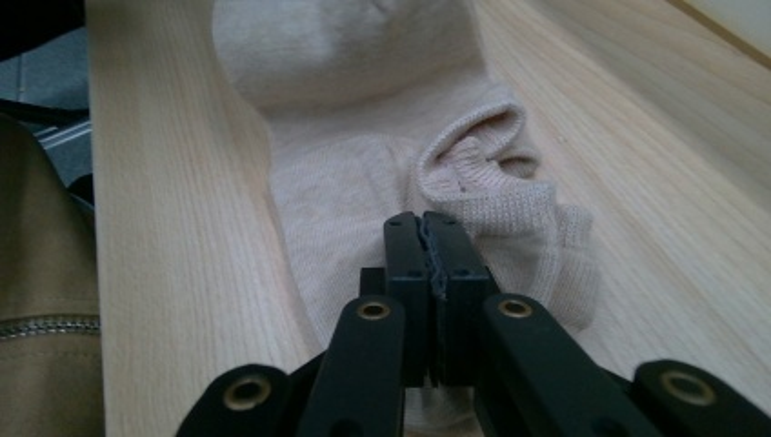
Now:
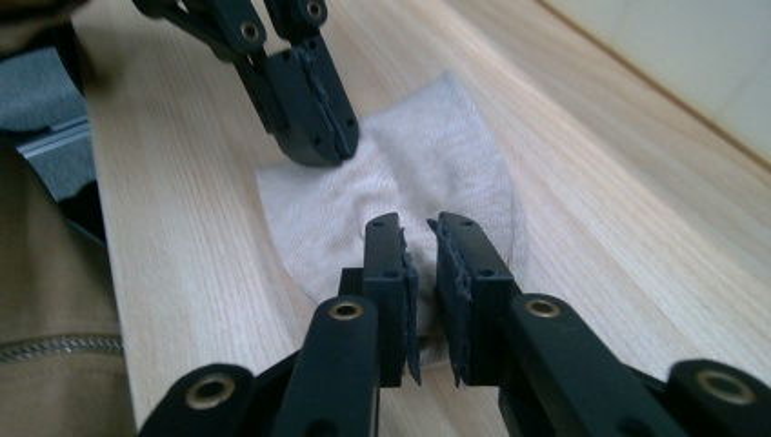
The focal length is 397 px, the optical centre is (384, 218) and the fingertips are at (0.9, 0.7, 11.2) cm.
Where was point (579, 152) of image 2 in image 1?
[640, 134]
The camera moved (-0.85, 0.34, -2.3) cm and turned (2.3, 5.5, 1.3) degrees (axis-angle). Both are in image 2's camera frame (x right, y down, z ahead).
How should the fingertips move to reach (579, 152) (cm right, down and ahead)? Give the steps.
Same point in image 1: (640, 134)
Lens distortion: small
Without the rotation = (640, 134) rotated by (-2.3, -5.5, -1.3) degrees = (586, 150)
Shift in x = 586 - 579 = 7 px, too small to triangulate
Depth by eye ≈ 15.9 cm
Right of the camera = (x - centre x) × depth / focal length = (579 - 384) × 15.9 / 397 = 7.8 cm
Down from the camera = (y - centre y) × depth / focal length = (152 - 218) × 15.9 / 397 = -2.6 cm
From the fingertips = (right, down, depth) - fingertips = (7.8, -2.6, 15.9) - (0.9, 0.7, 11.2) = (6.9, -3.3, 4.7) cm
If I closed now, would that point be between the fingertips? no
